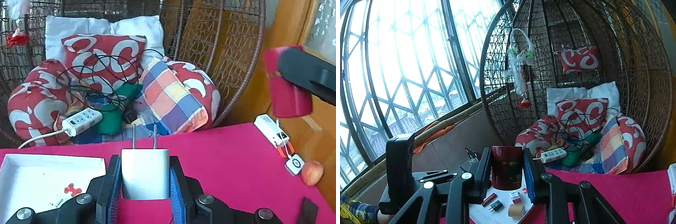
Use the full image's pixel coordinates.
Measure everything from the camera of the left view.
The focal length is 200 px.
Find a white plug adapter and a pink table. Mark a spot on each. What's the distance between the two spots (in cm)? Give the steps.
White plug adapter: at (144, 176), depth ~ 9.8 cm
Pink table: at (227, 172), depth ~ 49.9 cm
Difference across the image ~ 26.2 cm
Depth difference = 49.9 - 9.8 = 40.1 cm
Distance = sqrt(difference across the image**2 + depth difference**2) = sqrt(26.2**2 + 40.1**2) = 47.9 cm
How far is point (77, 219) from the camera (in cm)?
6.3
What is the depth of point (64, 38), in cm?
75.0
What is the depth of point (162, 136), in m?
0.582
